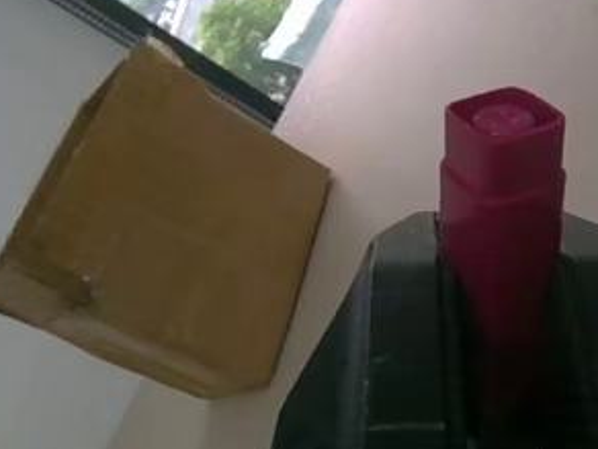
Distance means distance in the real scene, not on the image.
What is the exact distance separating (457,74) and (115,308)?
0.633 feet

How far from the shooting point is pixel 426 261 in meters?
0.075

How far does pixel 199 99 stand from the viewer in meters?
0.412

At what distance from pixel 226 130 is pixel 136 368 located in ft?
0.446

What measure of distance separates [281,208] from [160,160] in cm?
6.7

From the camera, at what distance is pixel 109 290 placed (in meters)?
0.367

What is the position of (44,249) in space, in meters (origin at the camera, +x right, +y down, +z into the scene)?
(-0.106, 0.010, 0.357)

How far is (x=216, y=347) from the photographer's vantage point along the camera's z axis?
384 millimetres

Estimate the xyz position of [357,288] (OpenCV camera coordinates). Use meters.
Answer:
(0.005, 0.006, 0.075)

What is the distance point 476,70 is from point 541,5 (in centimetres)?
4.3

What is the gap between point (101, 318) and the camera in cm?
37.0

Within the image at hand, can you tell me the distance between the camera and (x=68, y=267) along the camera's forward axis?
361 mm

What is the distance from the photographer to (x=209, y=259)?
39.3cm

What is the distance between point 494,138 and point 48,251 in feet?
1.032

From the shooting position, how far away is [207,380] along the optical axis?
404mm

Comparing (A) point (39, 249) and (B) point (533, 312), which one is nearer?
(B) point (533, 312)

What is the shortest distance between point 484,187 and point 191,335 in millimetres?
321

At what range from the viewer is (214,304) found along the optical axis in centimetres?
38.8

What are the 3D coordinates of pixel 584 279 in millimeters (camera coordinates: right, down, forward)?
(26, 5, 71)
